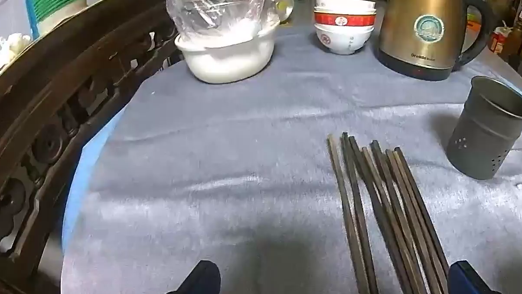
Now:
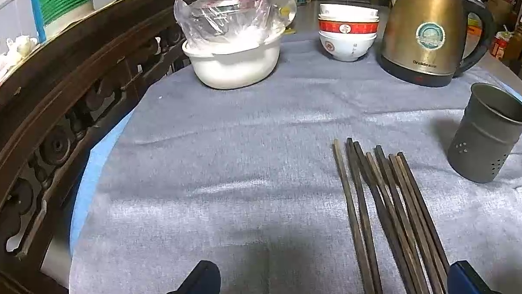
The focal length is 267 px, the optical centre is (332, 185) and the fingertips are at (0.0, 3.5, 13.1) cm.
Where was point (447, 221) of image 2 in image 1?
[446, 219]
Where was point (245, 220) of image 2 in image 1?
[236, 219]
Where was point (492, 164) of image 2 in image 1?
[492, 160]
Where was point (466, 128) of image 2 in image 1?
[466, 123]
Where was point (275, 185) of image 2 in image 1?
[267, 182]
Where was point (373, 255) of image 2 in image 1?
[369, 255]
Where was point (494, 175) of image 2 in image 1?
[494, 171]
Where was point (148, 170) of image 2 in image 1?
[139, 167]
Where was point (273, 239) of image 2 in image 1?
[265, 238]
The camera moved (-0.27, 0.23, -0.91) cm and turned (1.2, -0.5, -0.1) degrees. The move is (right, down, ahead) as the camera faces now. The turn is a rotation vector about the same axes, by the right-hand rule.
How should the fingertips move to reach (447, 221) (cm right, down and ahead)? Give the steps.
Same point in image 1: (446, 219)
Lens distortion: small
Without the rotation = (446, 219) rotated by (-1.2, 0.5, 0.1) degrees = (449, 225)
Parallax in y = 225 - 221 = 4 px, too small to triangulate
Estimated depth ≈ 22.0 cm
Right of the camera ≈ 10.2 cm
Down from the camera ≈ 3.1 cm
Offset = (right, down, depth) - fingertips = (10.2, 3.1, 22.0) - (0.0, 3.5, 13.1) = (10.2, -0.4, 8.9) cm
Is that point where the fingertips would close? no
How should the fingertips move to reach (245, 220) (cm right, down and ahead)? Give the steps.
Same point in image 1: (236, 219)
Lens distortion: small
Without the rotation = (236, 219) rotated by (-1.2, 0.5, 0.1) degrees = (238, 224)
Parallax in x = 238 - 245 = -7 px, too small to triangulate
Estimated depth ≈ 21.0 cm
Right of the camera ≈ -7.1 cm
Down from the camera ≈ 2.8 cm
Offset = (right, down, depth) - fingertips = (-7.1, 2.8, 21.0) - (0.0, 3.5, 13.1) = (-7.1, -0.7, 7.9) cm
Is that point where the fingertips would close? no
